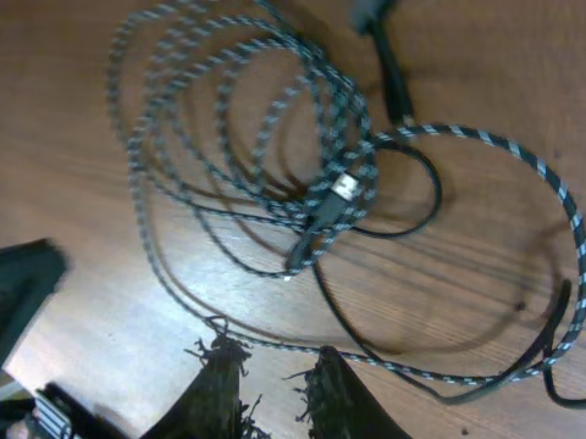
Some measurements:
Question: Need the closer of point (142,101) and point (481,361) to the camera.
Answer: point (481,361)

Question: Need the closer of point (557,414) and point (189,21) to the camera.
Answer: point (557,414)

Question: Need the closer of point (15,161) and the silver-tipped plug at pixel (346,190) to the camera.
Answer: the silver-tipped plug at pixel (346,190)

